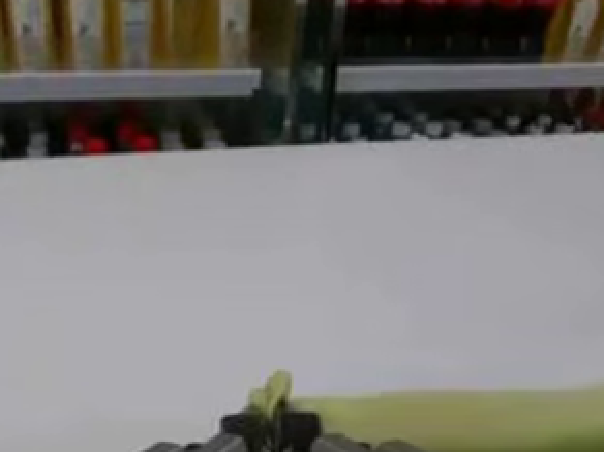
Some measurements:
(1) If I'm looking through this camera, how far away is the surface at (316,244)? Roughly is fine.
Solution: About 18 inches.
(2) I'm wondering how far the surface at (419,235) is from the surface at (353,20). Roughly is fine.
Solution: About 29 inches.
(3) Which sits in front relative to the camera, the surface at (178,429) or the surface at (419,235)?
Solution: The surface at (178,429).
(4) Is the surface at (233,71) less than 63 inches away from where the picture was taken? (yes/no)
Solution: Yes.
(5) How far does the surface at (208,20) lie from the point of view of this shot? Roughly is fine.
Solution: About 41 inches.
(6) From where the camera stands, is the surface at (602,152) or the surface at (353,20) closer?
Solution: The surface at (602,152).
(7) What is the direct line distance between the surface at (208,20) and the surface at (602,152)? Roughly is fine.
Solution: About 24 inches.
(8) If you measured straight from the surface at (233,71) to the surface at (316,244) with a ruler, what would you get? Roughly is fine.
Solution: About 26 inches.
